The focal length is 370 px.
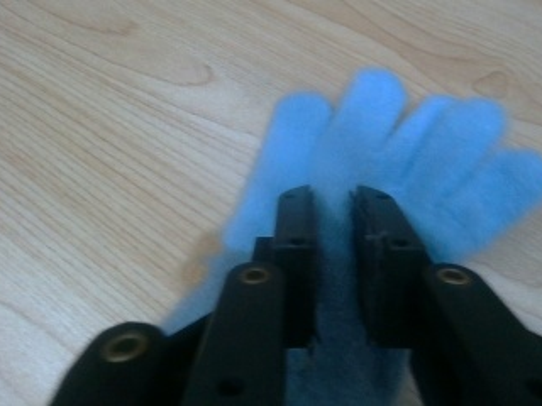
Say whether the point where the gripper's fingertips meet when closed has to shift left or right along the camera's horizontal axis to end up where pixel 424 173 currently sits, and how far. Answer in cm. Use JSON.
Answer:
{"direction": "right", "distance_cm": 2.7}

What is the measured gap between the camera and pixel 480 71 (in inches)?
5.35

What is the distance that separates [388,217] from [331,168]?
0.028 m

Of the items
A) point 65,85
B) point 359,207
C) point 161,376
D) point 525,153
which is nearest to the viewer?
point 161,376

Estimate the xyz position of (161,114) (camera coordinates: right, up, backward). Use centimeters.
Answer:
(-3.9, 3.2, -13.5)

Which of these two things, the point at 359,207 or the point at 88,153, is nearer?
the point at 359,207

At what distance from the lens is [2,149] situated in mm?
132

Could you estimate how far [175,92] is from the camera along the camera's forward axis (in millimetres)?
138

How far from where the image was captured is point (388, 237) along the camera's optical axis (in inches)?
2.95

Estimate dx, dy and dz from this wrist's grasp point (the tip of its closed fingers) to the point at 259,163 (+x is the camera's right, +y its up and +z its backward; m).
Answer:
(-0.020, 0.019, -0.003)

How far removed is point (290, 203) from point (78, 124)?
0.090m

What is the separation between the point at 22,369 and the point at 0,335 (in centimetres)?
1.2

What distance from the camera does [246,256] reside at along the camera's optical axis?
3.78 inches

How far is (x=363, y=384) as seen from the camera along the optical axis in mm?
83

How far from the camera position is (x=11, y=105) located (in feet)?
0.457

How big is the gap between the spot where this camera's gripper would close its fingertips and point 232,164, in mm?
38

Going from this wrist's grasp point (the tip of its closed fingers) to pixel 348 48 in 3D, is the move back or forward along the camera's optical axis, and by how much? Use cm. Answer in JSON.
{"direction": "forward", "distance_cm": 3.2}

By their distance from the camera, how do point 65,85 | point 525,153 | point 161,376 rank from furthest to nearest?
1. point 65,85
2. point 525,153
3. point 161,376

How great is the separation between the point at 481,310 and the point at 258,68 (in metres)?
0.115

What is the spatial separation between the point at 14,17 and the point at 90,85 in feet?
0.167

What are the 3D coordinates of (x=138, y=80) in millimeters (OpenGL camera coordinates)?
(-50, 46, -141)

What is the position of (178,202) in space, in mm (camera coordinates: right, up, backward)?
(-30, 0, -121)

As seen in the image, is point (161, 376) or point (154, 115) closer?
point (161, 376)

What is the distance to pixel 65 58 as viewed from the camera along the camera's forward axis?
147 mm

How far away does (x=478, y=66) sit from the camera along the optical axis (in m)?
0.137

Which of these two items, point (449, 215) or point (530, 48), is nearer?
point (449, 215)

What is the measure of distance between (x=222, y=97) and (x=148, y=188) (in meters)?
0.043
